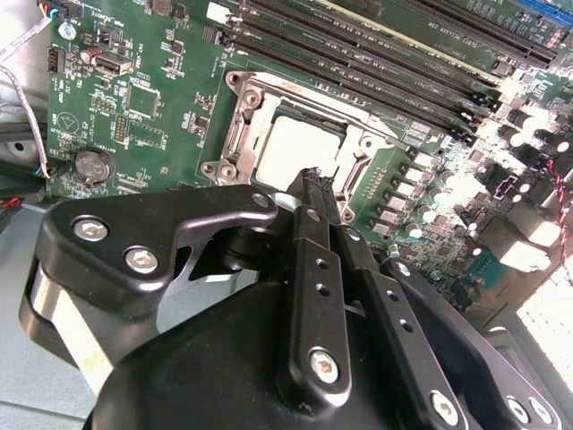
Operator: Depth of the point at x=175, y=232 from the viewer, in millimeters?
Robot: The point at x=175, y=232 sits about 83 millimeters away.
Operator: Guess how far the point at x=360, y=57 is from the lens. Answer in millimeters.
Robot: I'd estimate 181 millimeters.
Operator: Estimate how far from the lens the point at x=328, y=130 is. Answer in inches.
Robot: Roughly 7.8 inches.
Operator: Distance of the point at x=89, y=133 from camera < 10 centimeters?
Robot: nope
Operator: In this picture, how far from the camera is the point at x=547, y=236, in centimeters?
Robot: That's 20.5 centimeters.
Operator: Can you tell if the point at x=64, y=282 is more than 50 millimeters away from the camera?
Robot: yep
